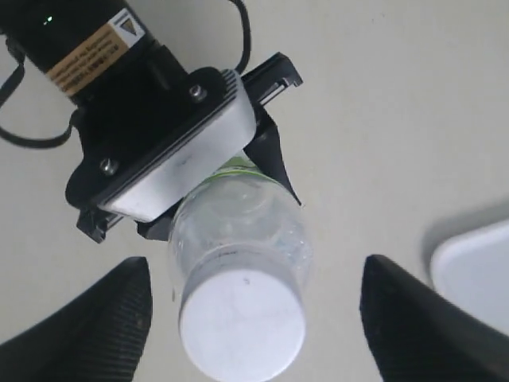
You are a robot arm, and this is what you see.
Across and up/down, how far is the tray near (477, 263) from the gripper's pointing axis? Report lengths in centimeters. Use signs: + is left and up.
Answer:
[-20.9, -13.1]
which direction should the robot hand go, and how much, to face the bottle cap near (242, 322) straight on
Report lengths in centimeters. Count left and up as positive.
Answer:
[+0.5, -0.7]
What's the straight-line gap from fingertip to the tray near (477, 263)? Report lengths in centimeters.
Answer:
32.6
